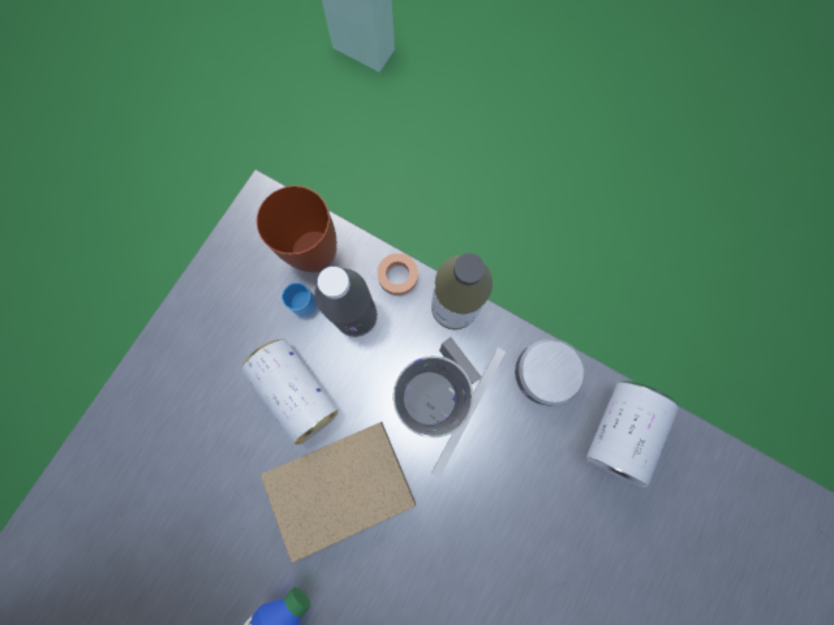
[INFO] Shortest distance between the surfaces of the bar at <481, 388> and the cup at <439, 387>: 0.01 m
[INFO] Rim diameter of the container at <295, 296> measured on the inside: 0.03 m
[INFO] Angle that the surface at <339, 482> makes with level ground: 0 deg
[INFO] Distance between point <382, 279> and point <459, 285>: 0.18 m
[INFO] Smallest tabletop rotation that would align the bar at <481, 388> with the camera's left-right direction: 61 deg
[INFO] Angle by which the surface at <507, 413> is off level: 0 deg
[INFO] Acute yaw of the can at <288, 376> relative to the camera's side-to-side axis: 52 deg
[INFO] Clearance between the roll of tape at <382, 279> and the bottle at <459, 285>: 0.03 m
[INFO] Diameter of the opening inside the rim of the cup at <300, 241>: 0.08 m
